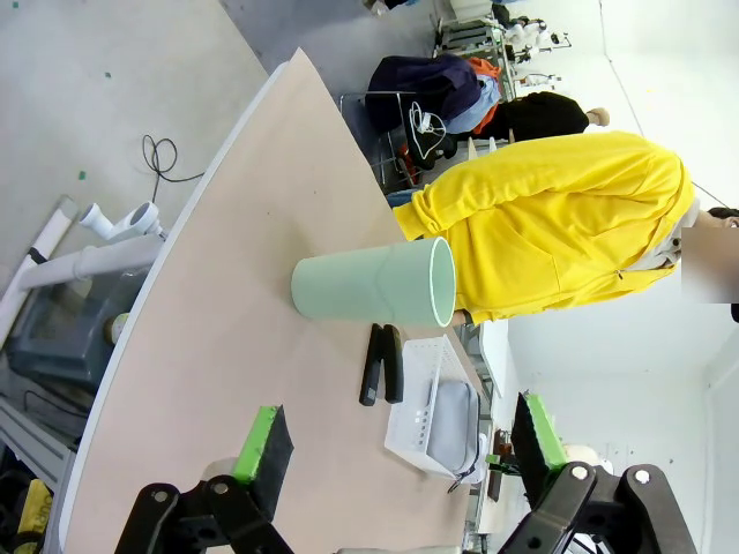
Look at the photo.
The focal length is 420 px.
Of the cup at <370, 281> and point <477, 54>, which has the smaller depth? Return JSON.
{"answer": "cup at <370, 281>"}
Out of point <283, 40> and point <693, 368>, which is closer in? Return JSON.
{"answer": "point <283, 40>"}
How much distance separates the camera from point <441, 114> (m)? Return JSON.
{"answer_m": 2.27}
Does the camera see point <290, 379> at a greater distance than point <616, 462>? Return JSON.
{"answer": false}
Is point <124, 85> less than 0.52 m from the camera? Return JSON.
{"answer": false}
